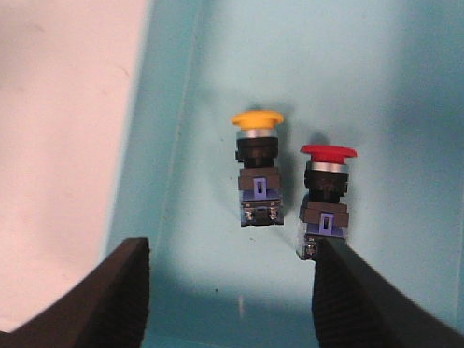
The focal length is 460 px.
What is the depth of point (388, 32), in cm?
36.0
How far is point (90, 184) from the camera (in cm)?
36.0
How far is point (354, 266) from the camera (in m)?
0.10
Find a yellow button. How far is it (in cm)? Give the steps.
Pixel: (263, 119)
Edges: (231, 121), (283, 118)
Size in pixels = sqrt((283 - 231)**2 + (121 - 118)**2) = 52 px
True size ~ 3.6 cm
Distance = focal length * true size / size in pixels = 460 * 3.6 / 52 = 31.8 cm
